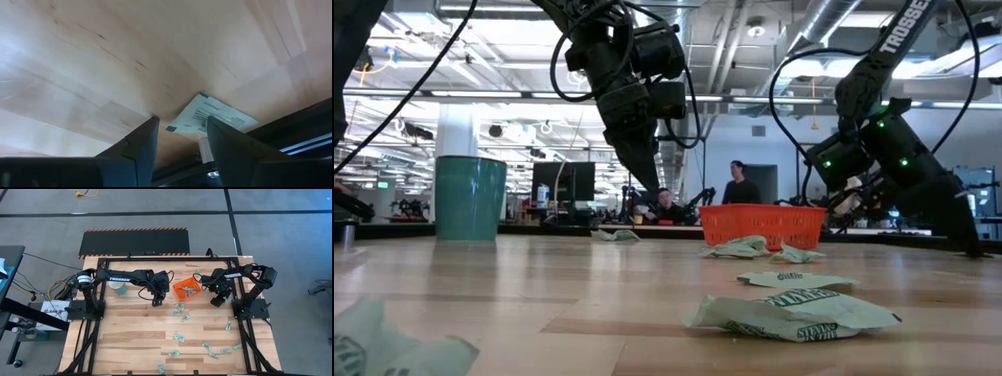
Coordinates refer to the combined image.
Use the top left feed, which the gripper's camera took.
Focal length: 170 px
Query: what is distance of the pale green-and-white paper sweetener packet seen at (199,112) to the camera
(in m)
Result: about 0.104 m
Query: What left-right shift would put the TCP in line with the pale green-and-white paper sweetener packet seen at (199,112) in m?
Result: right: 0.009 m
